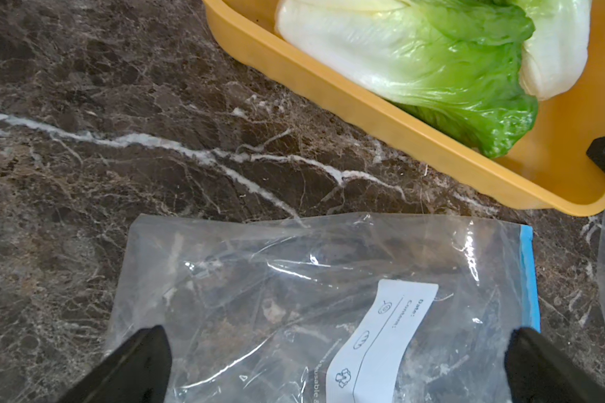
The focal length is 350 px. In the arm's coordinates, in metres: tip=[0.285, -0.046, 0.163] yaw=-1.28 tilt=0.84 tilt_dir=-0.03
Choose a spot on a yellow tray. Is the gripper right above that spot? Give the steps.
Yellow tray: at (520, 182)
Spot straight below the gripper: (257, 304)
Offset right in the image ≈ 0.164 m
Offset up in the image ≈ 0.073 m
Image right, in the arm's axes = (cos(yaw), sin(yaw)) = (cos(-1.28), sin(-1.28)) = (0.287, -0.958)
Image up, in the arm's axes = (-sin(yaw), cos(yaw)) = (0.958, 0.287)
Move = offset right × image right + offset up × image up = 0.164 × (0.287, -0.958) + 0.073 × (0.958, 0.287) = (0.117, -0.136) m
New position = tip + move = (0.285, -0.046) + (0.117, -0.136) = (0.402, -0.182) m
Length of the move = √(0.117² + (-0.136)²) = 0.179 m
Lined up (within 0.02 m)? 0.179 ≥ 0.02, so no
